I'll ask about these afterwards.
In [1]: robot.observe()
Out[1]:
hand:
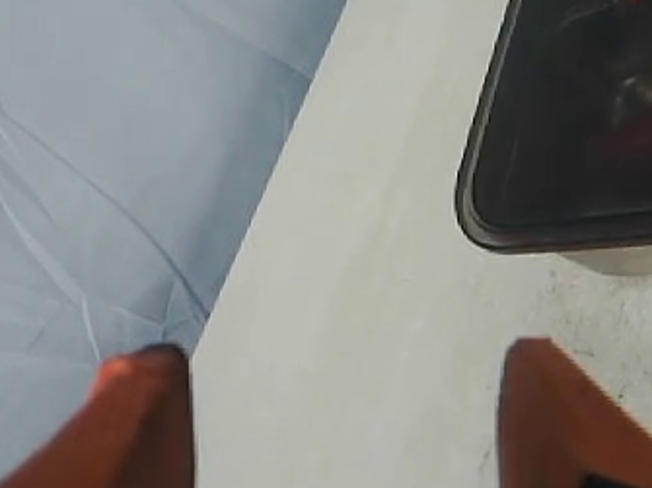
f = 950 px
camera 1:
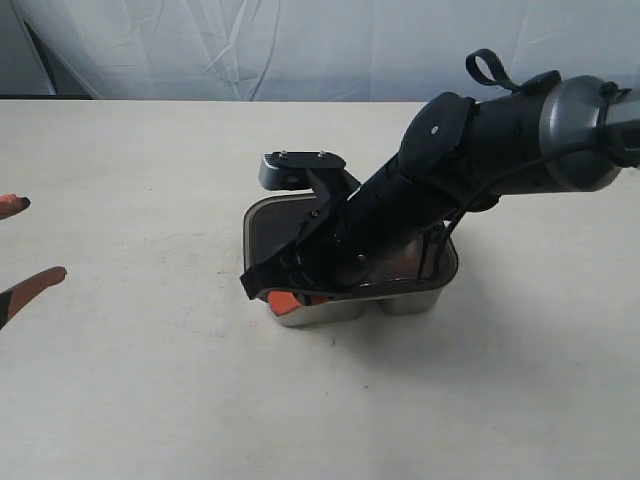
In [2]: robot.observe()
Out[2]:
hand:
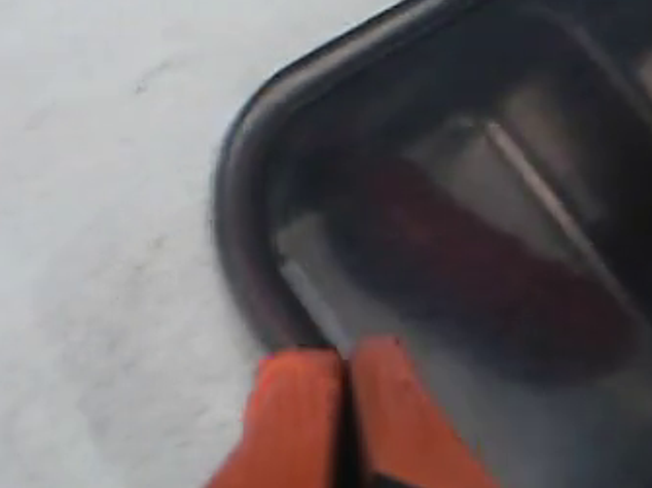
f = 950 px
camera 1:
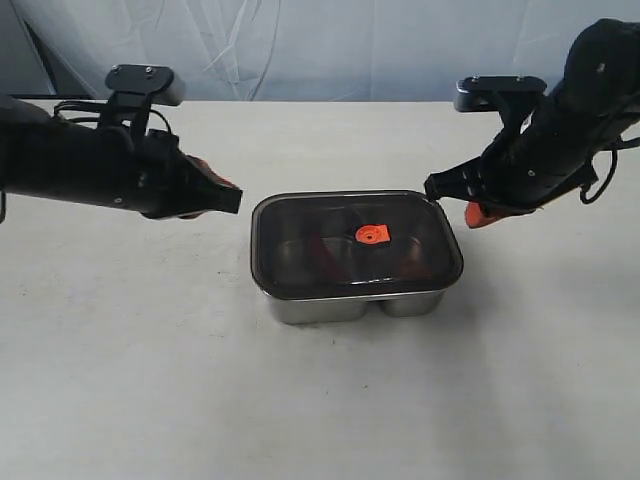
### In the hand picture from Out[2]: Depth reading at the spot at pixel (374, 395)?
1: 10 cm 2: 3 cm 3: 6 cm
1: 10 cm

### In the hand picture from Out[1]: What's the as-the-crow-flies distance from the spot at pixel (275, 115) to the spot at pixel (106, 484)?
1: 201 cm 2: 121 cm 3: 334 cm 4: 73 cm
4: 73 cm

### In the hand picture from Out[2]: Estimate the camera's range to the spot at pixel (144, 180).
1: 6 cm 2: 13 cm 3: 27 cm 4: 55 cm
3: 27 cm

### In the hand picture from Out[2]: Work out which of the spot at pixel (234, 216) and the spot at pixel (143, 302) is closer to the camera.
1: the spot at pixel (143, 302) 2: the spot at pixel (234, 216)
2: the spot at pixel (234, 216)

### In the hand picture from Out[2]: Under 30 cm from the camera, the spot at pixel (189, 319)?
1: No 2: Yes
2: Yes

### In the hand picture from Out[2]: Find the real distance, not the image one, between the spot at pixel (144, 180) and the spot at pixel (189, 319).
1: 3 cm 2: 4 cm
2: 4 cm

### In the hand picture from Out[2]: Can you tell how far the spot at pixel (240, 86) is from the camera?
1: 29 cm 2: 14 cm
1: 29 cm

